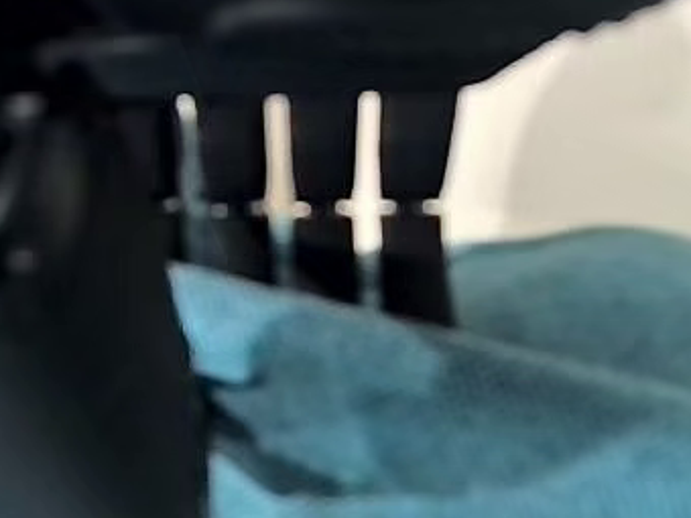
[request] Estimate the real-world distance between the spot at <102, 464> and the spot at <21, 234>.
[reply] It's about 3.6 cm.
[request] As seen in the photo, which lies farther from the camera: the spot at <21, 234> or the spot at <102, 464>?
[reply] The spot at <102, 464>.
[request] Can you measure the spot at <356, 94> to the spot at <49, 470>?
[reply] I'd say 6.2 cm.
[request] Depth-wise, which is further back, the spot at <253, 263> or the spot at <356, 94>?
[reply] The spot at <253, 263> is the more distant one.
[request] In terms of distance from the camera, does the spot at <49, 470> exceed the spot at <600, 275>? True or false?
[reply] false
[request] In this picture, how far from the camera is the spot at <147, 352>?
[reply] Roughly 8.3 cm from the viewpoint.
